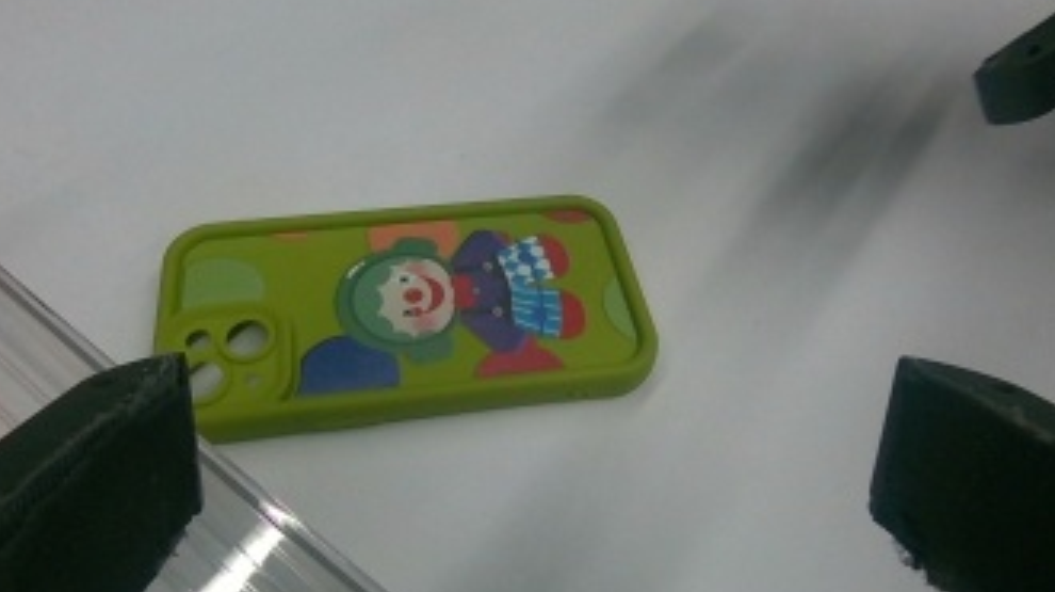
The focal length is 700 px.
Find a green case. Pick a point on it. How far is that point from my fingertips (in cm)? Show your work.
Where the fingertips would meet: pixel (532, 379), depth ≈ 11.4 cm
Green case: pixel (410, 312), depth ≈ 21.6 cm
Ahead = object depth - fingertip depth = 21.6 - 11.4 = 10.2 cm
Right of the fingertips ≈ -2.9 cm
Down from the fingertips ≈ -1.4 cm
Total distance = sqrt(ahead^2 + right^2 + down^2) = sqrt(10.2^2 + (-2.9)^2 + (-1.4)^2) = 10.7 cm
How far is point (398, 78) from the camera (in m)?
0.300
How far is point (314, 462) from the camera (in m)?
0.198
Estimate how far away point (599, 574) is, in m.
0.186
